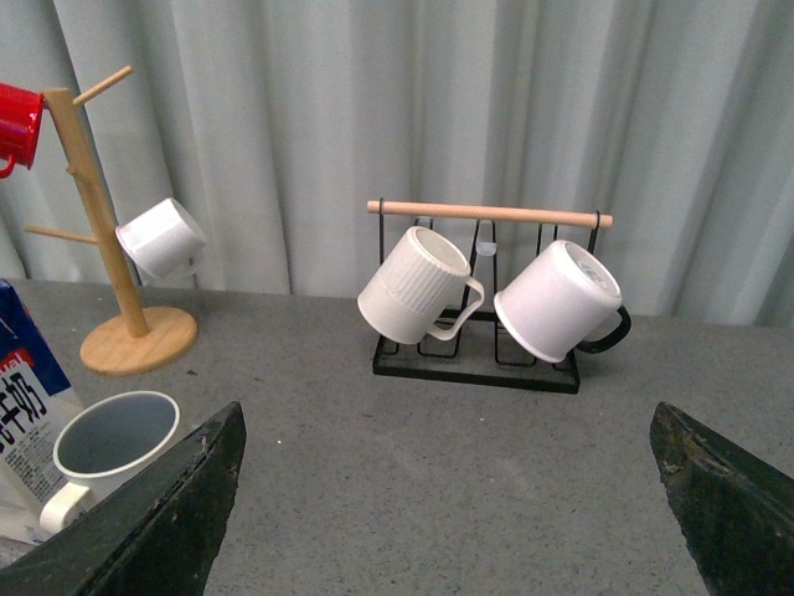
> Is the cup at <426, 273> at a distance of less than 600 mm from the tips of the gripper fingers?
Yes
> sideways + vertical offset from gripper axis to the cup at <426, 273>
Right by 17 mm and down by 138 mm
